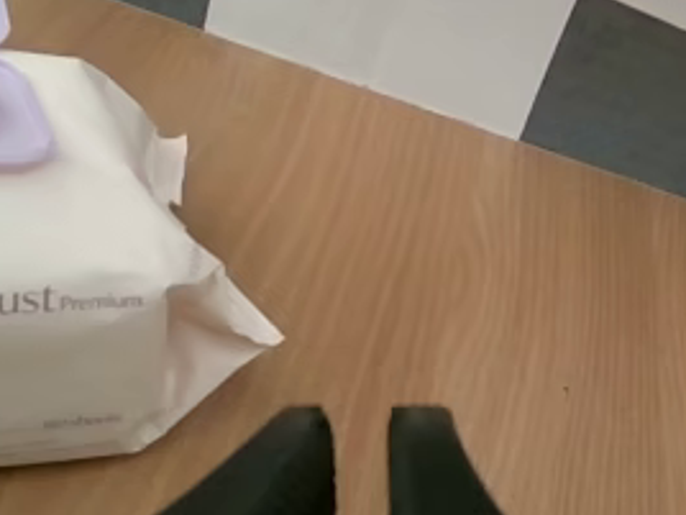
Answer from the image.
Q1. I'm checking: the spot at [359, 137] further than 70 centimetres from the camera? Answer yes or no.
A1. No.

Q2. Distance of the spot at [216, 321] relative to the spot at [323, 157], in centimeters? Say it as you would aloud.
A2. Fifteen centimetres.

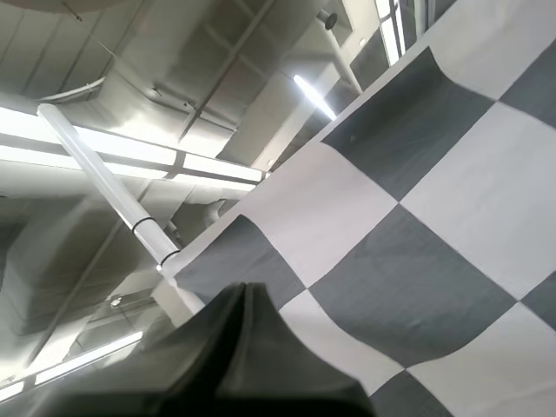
Q3. I'm checking: the spot at [250, 215] further than 100 centimetres from the camera? Answer yes or no.
A3. No.

Q4. Distance of the spot at [201, 327] relative to the spot at [250, 215], in centimeters? Say it as you would aloud.
A4. Thirty-seven centimetres.

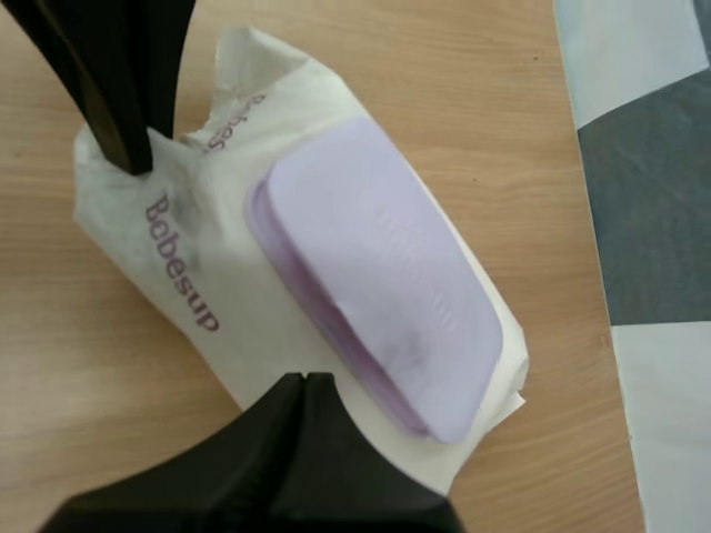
Q5. I'm checking: the spot at [31, 52] further than 30 centimetres from the camera? Answer yes or no.
A5. No.

Q6. Distance of the spot at [222, 183] relative to the spot at [31, 52], in centimeters? Say it as you would aloud.
A6. Fourteen centimetres.

